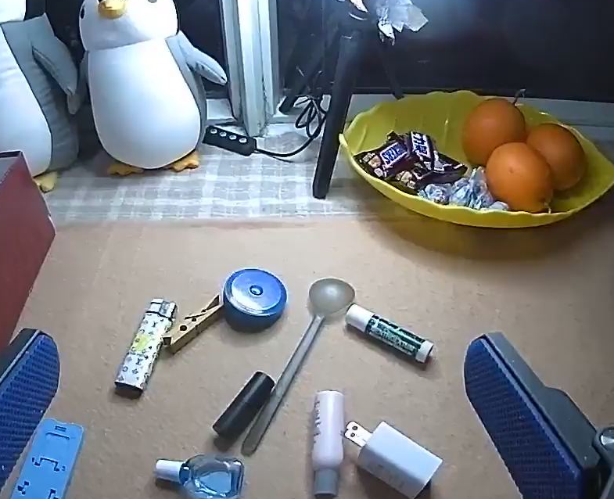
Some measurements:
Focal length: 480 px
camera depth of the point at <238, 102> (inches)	21.7
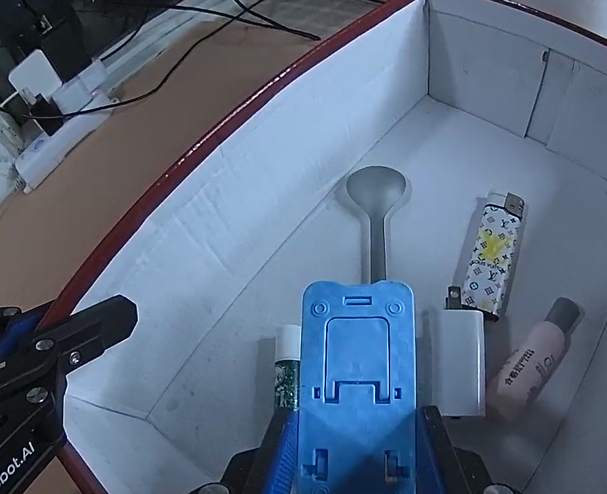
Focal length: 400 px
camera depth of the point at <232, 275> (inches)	8.5
